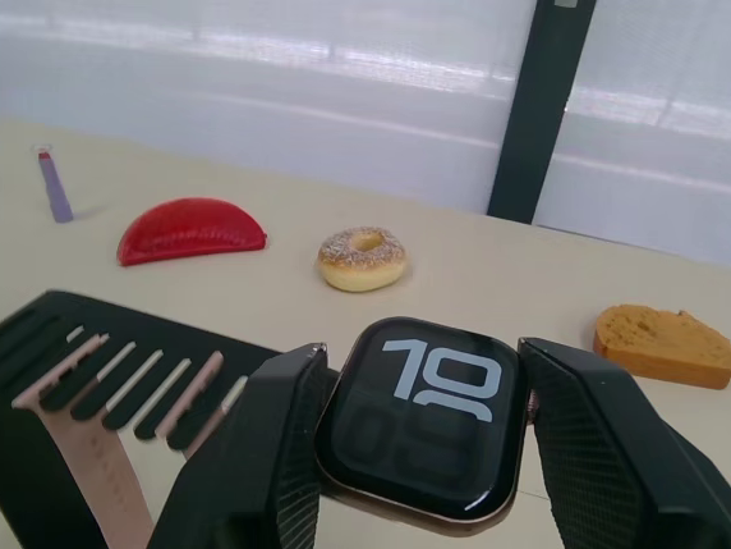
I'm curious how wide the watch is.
approximately 3.5 centimetres
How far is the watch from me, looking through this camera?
approximately 9.0 centimetres
